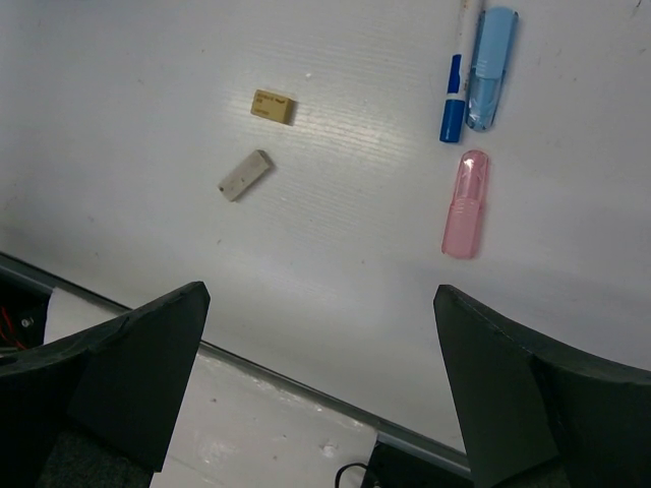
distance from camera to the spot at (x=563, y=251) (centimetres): 30.4
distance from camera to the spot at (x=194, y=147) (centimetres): 38.7
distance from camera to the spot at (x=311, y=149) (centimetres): 35.2
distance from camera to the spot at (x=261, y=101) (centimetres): 34.8
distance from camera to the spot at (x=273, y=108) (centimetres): 34.5
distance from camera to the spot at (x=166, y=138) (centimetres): 39.5
